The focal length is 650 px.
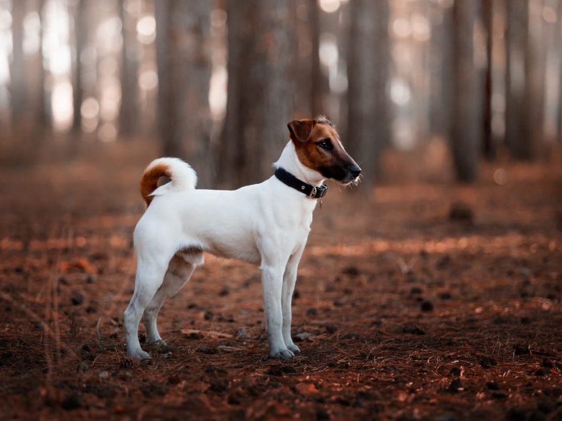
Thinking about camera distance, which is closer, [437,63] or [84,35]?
[84,35]

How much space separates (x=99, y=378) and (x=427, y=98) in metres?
65.0

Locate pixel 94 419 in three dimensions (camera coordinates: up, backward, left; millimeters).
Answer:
(-1074, -3344, 960)

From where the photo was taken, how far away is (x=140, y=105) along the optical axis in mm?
52859

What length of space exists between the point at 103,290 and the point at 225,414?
12.2 feet

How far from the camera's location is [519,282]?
23.4 ft

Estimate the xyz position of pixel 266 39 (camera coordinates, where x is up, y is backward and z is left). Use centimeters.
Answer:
(263, -1002, 22)

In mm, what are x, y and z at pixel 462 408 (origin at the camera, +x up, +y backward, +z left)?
(-1090, -3587, -1001)

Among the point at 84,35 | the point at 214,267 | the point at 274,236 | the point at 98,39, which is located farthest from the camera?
the point at 98,39

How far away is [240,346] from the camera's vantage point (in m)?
5.09

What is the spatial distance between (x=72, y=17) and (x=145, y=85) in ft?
79.3

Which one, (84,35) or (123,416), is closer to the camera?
(123,416)

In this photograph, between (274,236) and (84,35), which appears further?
(84,35)

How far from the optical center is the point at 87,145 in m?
26.6

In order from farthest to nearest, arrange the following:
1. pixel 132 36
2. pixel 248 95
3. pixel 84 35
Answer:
1. pixel 132 36
2. pixel 84 35
3. pixel 248 95

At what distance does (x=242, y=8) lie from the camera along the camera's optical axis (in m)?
11.0

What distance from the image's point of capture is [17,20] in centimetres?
4332

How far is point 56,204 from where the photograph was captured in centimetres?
1367

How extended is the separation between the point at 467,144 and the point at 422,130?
106ft

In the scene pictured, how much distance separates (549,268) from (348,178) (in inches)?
162

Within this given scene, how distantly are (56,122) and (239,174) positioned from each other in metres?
41.6

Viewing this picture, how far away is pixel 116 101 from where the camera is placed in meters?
70.0

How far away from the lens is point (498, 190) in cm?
1610
